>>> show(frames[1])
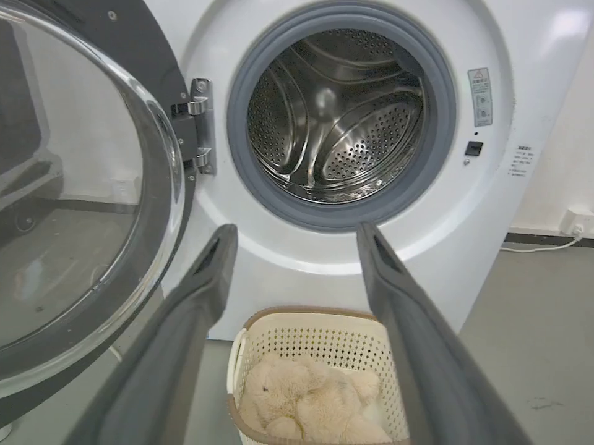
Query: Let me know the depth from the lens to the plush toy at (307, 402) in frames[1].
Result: 47.7 cm
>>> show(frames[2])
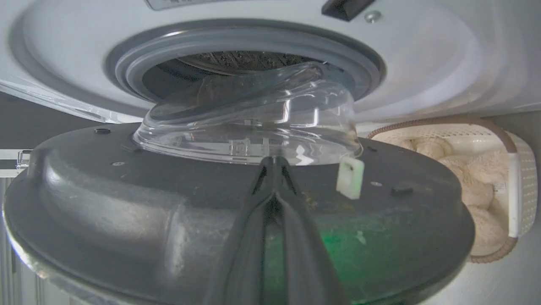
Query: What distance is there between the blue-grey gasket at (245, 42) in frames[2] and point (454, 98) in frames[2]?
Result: 25.6 cm
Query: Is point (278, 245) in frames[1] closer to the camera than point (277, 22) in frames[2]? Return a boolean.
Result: False
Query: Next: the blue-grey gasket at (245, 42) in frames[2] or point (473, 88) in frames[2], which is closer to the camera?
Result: The blue-grey gasket at (245, 42) in frames[2]
